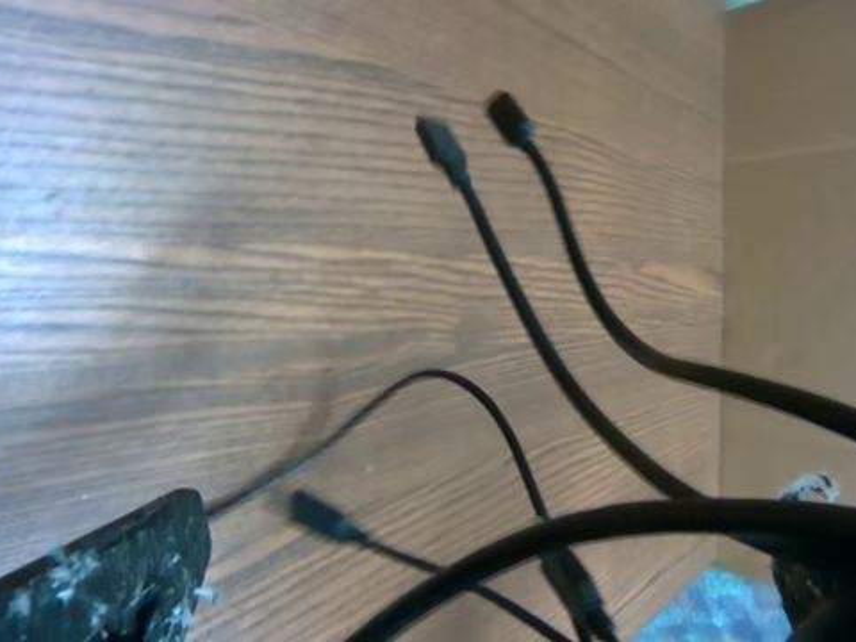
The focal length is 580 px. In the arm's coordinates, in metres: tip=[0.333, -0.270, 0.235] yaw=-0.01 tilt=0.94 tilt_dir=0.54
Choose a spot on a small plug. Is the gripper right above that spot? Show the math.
Small plug: at (503, 122)
Going straight down, the gripper lands at: (76, 388)
Offset right in the image ≈ 0.281 m
Offset up in the image ≈ 0.186 m
Image right, in the arm's axes = (cos(yaw), sin(yaw)) = (cos(-0.01), sin(-0.01)) = (1.000, -0.010)
Image up, in the arm's axes = (-sin(yaw), cos(yaw)) = (0.010, 1.000)
Move = offset right * image right + offset up * image up = 0.281 * (1.000, -0.010) + 0.186 * (0.010, 1.000) = (0.283, 0.183) m
Goal = tip + move = (0.333, -0.270) + (0.283, 0.183) = (0.616, -0.087) m
Distance to move = sqrt(0.283^2 + 0.183^2) = 0.337 m
Lined up (within 0.02 m)? 0.337 >= 0.02, so no
